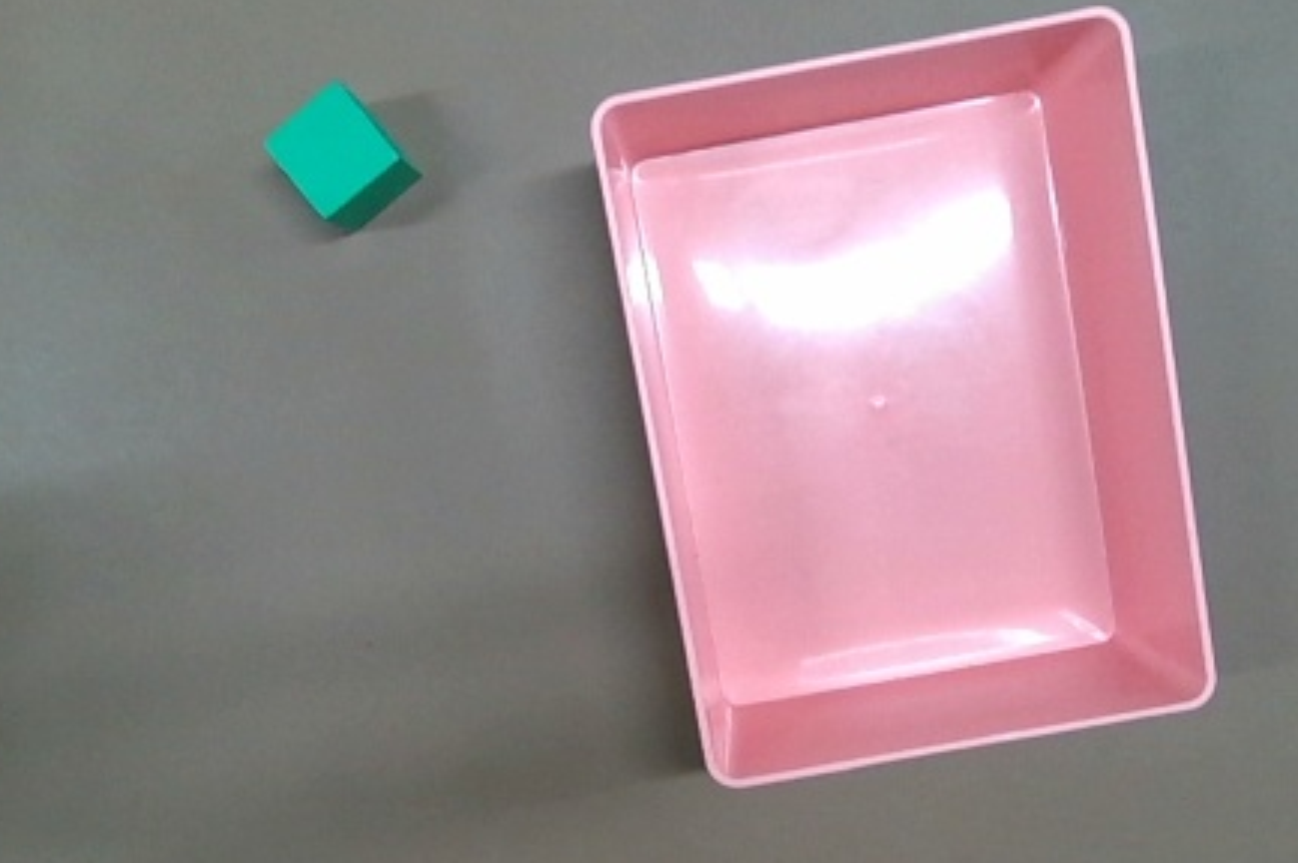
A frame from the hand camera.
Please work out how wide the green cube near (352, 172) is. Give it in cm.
5.9 cm
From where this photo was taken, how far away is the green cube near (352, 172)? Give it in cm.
56.5 cm
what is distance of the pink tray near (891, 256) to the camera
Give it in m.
0.610 m
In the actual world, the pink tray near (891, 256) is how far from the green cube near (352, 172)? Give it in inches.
10.9 in
